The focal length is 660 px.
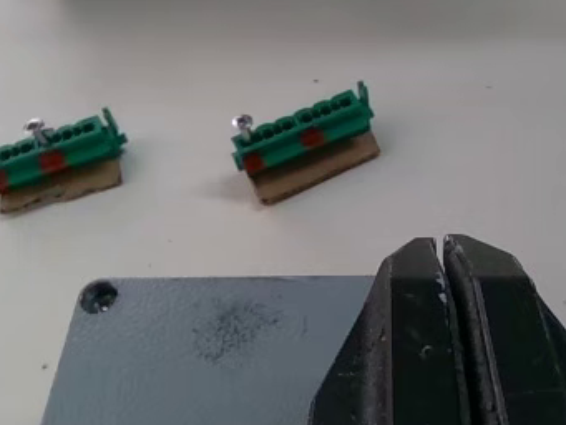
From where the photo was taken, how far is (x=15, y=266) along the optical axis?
8.89 inches

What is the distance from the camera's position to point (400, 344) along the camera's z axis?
6.6cm

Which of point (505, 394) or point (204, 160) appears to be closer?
point (505, 394)

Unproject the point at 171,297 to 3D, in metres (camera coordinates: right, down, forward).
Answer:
(-0.022, 0.017, 0.138)

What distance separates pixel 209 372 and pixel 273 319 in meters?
0.015

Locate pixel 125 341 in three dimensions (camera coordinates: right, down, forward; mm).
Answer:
(-31, 25, 135)

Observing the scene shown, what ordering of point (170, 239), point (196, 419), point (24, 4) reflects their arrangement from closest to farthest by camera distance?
1. point (196, 419)
2. point (170, 239)
3. point (24, 4)

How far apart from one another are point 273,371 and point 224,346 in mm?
11

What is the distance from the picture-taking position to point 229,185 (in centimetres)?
22.6

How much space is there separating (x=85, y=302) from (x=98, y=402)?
23 mm

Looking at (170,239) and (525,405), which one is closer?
(525,405)

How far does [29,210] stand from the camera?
0.235 meters

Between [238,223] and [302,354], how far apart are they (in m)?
0.096

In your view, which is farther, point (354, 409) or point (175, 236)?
point (175, 236)

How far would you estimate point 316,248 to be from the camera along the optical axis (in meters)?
0.205

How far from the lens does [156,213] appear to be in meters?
0.227

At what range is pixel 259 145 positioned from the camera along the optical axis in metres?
0.210

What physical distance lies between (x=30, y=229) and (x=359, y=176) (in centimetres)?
11.1

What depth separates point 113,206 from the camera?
23.1 centimetres

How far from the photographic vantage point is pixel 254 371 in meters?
0.125

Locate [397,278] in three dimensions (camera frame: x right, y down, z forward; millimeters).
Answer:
(14, 8, 76)

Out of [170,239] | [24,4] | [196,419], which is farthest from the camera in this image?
[24,4]
